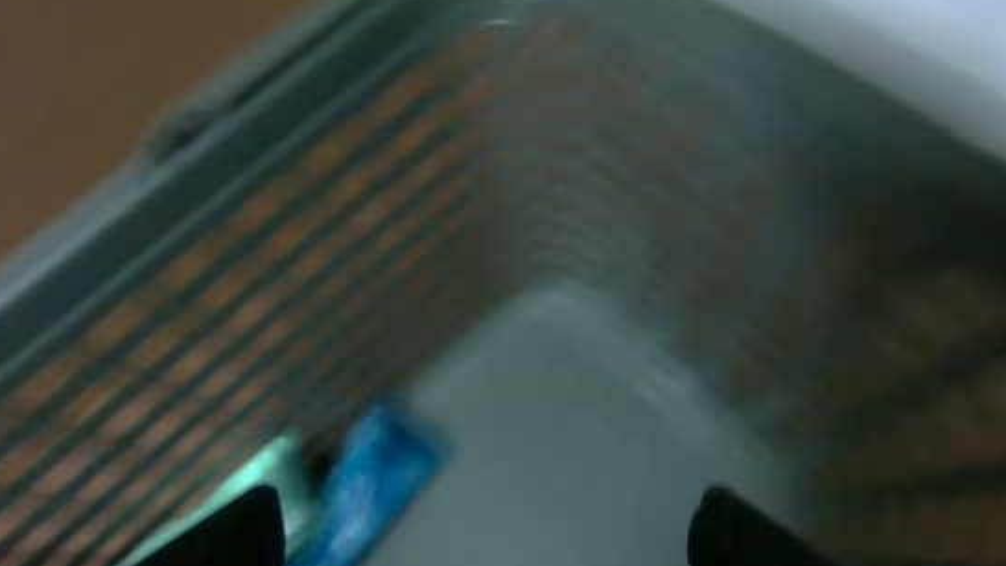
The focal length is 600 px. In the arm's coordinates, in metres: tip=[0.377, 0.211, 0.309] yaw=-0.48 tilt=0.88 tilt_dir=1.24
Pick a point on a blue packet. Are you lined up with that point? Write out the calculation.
Blue packet: at (360, 511)
Where the gripper would land if it went straight down: (566, 555)
Offset right in the image ≈ -0.123 m
Offset up in the image ≈ 0.024 m
Image right, in the arm's axes = (cos(yaw), sin(yaw)) = (cos(-0.48), sin(-0.48)) = (0.887, -0.462)
Image up, in the arm's axes = (-sin(yaw), cos(yaw)) = (0.462, 0.887)
Move = offset right × image right + offset up × image up = -0.123 × (0.887, -0.462) + 0.024 × (0.462, 0.887) = (-0.098, 0.078) m
New position = tip + move = (0.377, 0.211) + (-0.098, 0.078) = (0.279, 0.289) m
Length of the move = √((-0.098)² + 0.078²) = 0.125 m
Lined up (within 0.02 m)? 0.125 ≥ 0.02, so no
